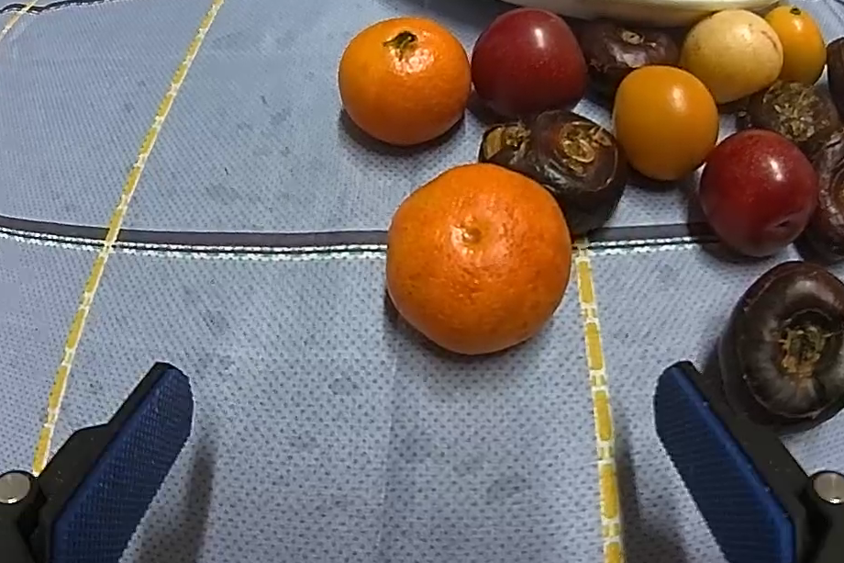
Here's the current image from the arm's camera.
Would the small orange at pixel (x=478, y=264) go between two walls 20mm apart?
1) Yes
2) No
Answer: 2
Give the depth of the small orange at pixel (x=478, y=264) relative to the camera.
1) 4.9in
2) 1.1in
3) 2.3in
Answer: 1
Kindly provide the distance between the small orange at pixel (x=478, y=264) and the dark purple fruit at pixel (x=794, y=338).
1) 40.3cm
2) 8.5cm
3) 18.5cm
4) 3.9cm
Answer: 2
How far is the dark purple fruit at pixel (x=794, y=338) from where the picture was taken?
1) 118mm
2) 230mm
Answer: 1
